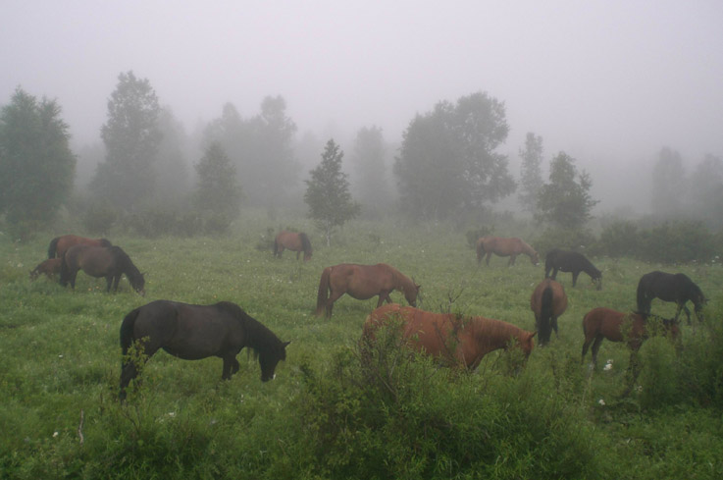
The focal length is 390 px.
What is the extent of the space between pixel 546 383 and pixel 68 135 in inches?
1250

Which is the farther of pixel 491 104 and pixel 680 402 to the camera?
pixel 491 104

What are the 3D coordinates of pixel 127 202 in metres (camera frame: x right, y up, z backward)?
(-21.21, 3.37, -34.88)

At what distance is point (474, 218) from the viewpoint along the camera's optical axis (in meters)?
37.4

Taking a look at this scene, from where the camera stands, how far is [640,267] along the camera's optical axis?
20484 millimetres

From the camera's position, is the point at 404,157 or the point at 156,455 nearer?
the point at 156,455

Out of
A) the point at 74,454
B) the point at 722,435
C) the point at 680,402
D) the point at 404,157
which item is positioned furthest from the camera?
the point at 404,157

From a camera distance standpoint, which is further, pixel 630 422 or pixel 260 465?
pixel 630 422

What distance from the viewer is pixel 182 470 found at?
3791mm

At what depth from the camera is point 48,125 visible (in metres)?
25.2

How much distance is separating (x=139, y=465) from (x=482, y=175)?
126 feet

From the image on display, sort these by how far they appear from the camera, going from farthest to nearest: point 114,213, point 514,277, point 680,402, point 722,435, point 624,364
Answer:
point 114,213 → point 514,277 → point 624,364 → point 680,402 → point 722,435

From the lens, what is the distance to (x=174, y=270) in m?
15.3

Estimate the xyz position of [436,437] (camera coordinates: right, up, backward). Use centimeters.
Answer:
(75, -197, -386)

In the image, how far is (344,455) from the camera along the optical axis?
372 centimetres

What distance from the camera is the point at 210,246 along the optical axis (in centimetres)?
2217

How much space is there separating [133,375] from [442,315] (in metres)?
4.85

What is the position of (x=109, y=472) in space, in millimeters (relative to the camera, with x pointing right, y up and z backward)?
(-2409, -2221, -3684)

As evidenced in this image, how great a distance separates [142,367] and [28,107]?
96.1ft

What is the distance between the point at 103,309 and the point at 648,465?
1107cm

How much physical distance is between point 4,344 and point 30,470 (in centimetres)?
488

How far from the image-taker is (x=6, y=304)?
9.16m

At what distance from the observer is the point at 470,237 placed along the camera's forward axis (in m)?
26.9
